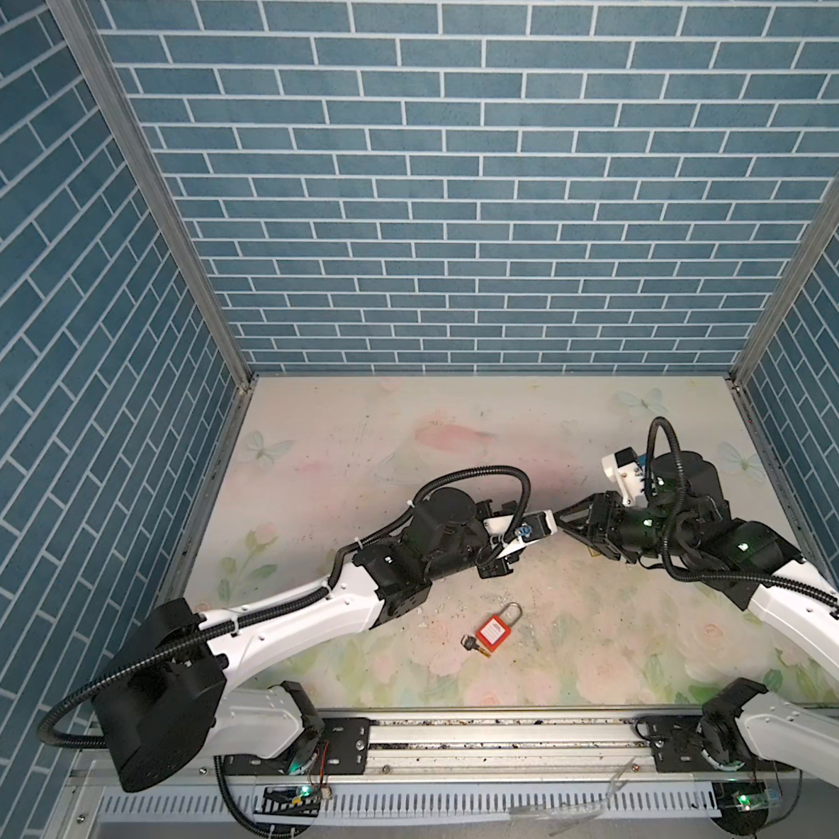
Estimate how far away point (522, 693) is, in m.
0.801
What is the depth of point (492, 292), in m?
1.091
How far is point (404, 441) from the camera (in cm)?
111.2
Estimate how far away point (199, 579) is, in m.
0.923
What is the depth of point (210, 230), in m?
0.987
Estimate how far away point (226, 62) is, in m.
0.777
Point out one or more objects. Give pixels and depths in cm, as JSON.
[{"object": "red safety padlock", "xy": [492, 635], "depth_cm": 83.8}]
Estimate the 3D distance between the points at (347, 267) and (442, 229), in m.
0.210
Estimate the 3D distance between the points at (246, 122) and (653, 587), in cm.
102.8
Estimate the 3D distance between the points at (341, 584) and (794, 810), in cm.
68.1
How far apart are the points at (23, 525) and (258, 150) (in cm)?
65.8
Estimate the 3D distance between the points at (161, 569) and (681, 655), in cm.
92.3
